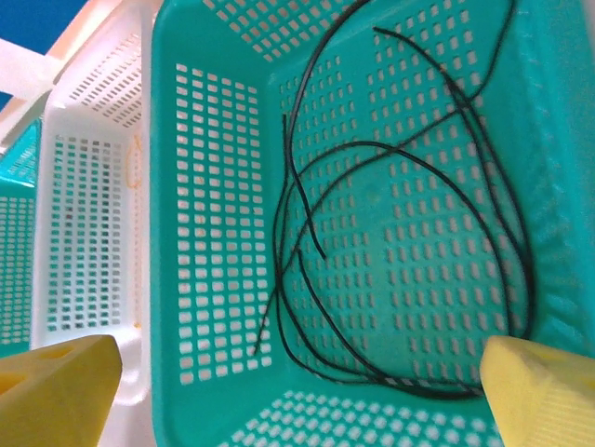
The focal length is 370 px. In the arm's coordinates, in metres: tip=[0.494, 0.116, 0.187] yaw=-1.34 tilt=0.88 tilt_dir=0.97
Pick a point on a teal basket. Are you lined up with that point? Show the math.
Teal basket: at (407, 283)
Where the gripper would land if it went straight down: (470, 310)
Gap right in the picture ≈ -0.040 m
Gap up in the picture ≈ 0.016 m
Picture right, in the arm's axes = (cos(yaw), sin(yaw)) = (cos(-1.34), sin(-1.34)) = (0.229, -0.973)
Picture up, in the arm's axes = (-sin(yaw), cos(yaw)) = (0.973, 0.229)
Move = gap right · picture right + gap up · picture up = -0.040 · (0.229, -0.973) + 0.016 · (0.973, 0.229) = (0.006, 0.043) m
Goal = tip + move = (0.494, 0.116) + (0.006, 0.043) = (0.500, 0.159) m
Distance to move = √(0.006² + 0.043²) = 0.043 m
Lined up (within 0.02 m)? 0.043 ≥ 0.02, so no
